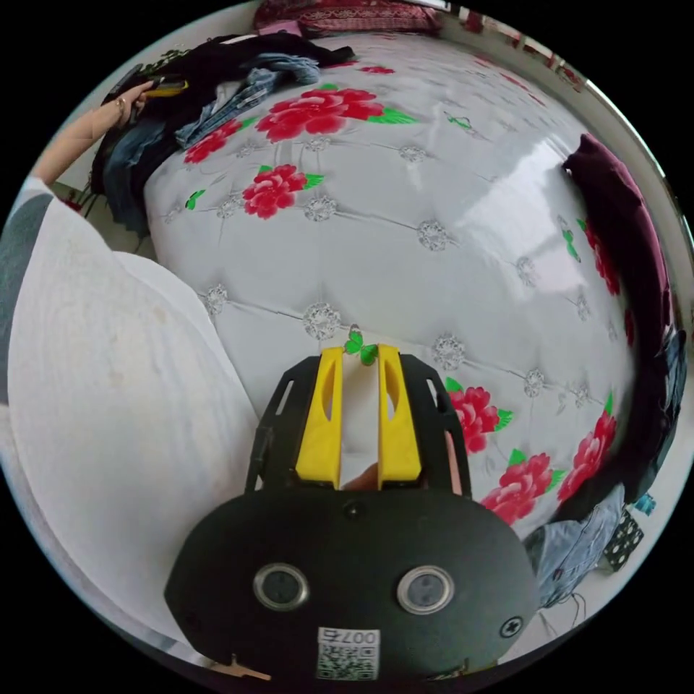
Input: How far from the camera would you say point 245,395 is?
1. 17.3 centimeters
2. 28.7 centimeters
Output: 1.
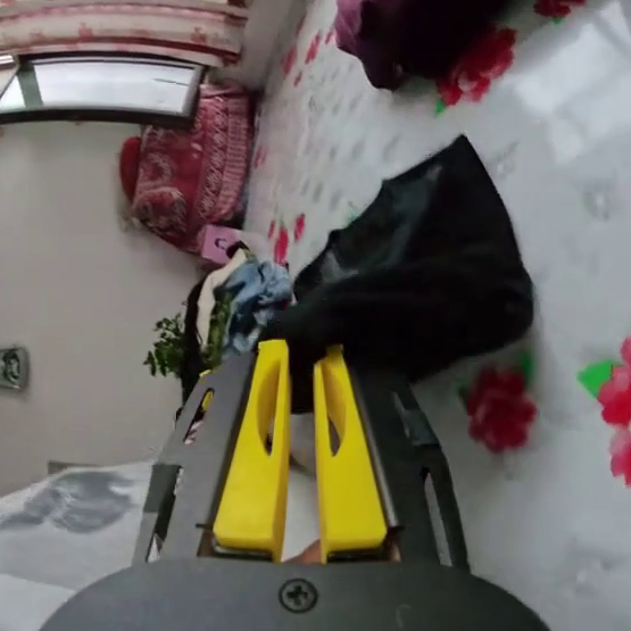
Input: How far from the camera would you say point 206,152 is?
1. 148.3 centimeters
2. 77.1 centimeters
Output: 1.
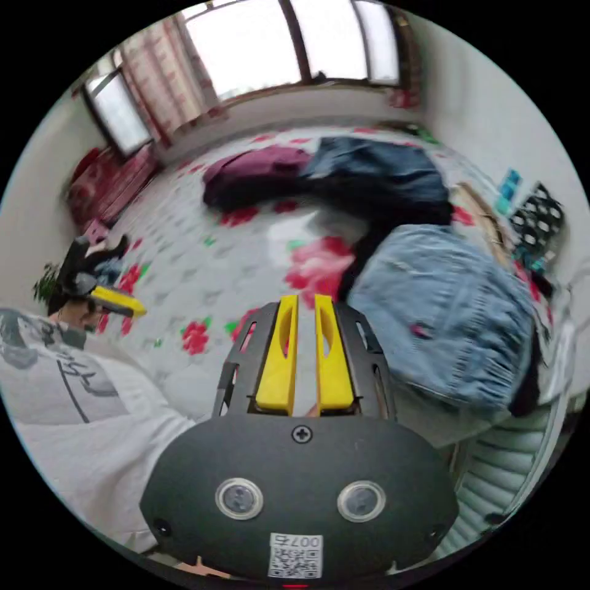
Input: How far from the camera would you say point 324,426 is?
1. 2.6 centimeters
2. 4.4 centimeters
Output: 2.
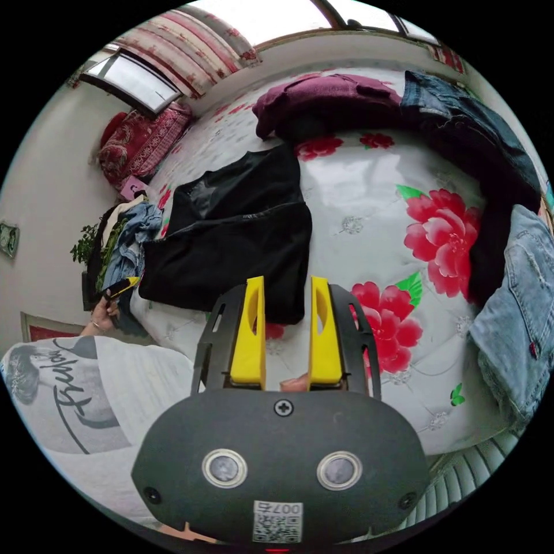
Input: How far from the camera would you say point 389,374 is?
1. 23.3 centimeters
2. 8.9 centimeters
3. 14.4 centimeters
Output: 3.
